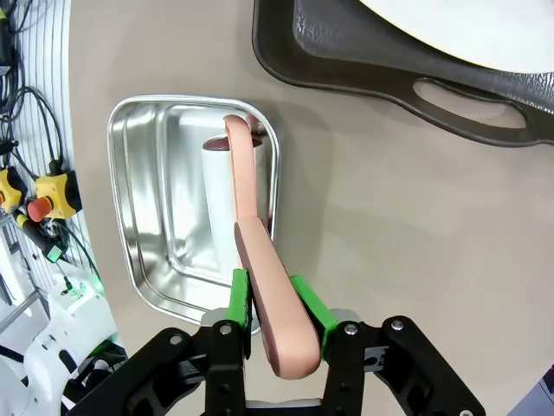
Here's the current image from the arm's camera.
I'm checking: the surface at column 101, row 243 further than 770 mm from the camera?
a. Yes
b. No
b. No
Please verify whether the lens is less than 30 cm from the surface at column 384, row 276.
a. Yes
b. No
a. Yes
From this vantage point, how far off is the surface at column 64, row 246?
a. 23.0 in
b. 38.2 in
a. 23.0 in
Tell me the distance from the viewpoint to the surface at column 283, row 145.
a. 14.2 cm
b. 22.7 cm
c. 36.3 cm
b. 22.7 cm
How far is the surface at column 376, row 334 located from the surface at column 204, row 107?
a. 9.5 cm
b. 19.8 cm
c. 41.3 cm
b. 19.8 cm
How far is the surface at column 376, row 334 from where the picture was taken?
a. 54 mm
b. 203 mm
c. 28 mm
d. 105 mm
d. 105 mm
